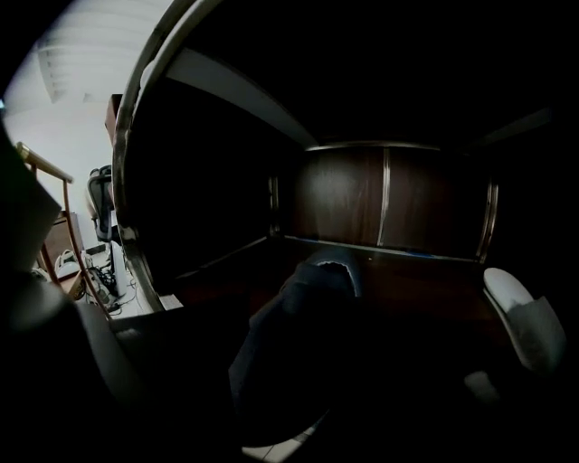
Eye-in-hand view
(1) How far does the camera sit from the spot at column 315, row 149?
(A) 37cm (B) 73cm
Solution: (A)
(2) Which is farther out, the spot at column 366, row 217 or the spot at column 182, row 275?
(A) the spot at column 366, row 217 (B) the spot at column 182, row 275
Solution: (A)
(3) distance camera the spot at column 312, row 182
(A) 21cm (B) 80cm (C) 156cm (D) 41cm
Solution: (D)
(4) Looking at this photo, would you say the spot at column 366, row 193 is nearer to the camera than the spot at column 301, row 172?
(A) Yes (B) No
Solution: (A)
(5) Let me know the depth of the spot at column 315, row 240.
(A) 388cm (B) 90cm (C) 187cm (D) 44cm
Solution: (D)
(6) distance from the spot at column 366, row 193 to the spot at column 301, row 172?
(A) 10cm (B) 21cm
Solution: (B)
